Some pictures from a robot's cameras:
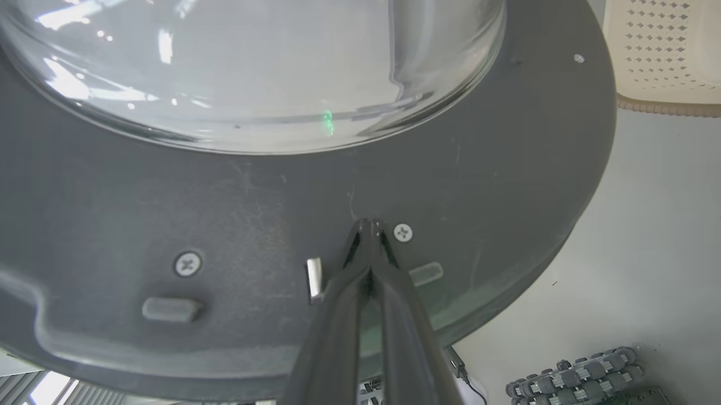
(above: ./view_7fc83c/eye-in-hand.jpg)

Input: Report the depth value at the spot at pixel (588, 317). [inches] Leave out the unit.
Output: 17.0
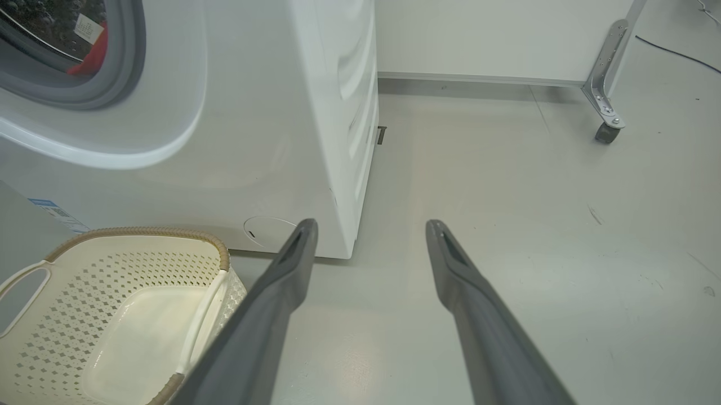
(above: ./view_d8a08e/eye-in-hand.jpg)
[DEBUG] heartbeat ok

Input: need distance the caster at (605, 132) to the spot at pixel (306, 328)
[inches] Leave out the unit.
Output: 30.3
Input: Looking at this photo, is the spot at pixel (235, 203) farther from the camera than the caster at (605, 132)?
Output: no
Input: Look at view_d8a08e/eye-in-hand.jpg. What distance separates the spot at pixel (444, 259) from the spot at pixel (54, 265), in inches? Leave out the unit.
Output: 20.6
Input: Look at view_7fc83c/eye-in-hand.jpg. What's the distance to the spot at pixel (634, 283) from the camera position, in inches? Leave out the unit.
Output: 14.4
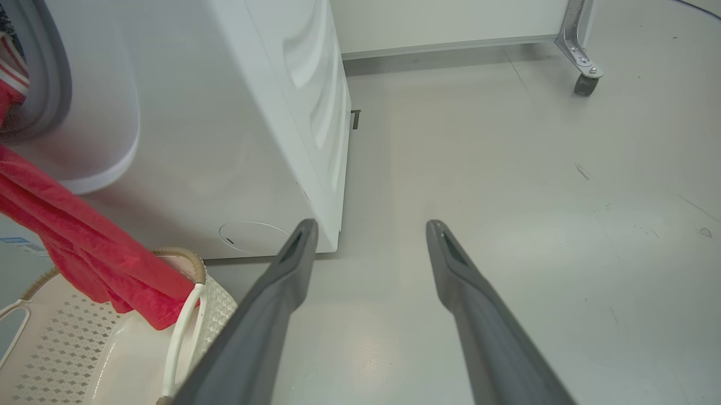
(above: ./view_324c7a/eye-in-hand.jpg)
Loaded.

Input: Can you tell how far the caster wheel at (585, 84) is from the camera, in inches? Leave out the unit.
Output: 23.7
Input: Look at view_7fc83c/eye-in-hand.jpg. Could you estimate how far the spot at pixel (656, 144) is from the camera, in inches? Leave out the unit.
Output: 13.5
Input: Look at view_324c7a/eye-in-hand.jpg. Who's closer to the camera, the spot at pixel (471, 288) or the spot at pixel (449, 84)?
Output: spot at pixel (471, 288)
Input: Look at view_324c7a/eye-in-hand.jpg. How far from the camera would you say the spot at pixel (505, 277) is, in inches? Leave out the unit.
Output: 15.7
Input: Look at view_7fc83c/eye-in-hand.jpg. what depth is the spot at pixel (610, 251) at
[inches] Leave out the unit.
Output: 15.9
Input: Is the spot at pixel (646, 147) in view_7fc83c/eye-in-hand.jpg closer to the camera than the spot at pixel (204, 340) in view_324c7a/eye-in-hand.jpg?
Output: no
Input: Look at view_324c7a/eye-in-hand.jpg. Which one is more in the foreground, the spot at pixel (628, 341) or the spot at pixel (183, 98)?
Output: spot at pixel (183, 98)
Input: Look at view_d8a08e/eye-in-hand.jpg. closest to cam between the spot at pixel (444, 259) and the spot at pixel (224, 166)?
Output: spot at pixel (444, 259)
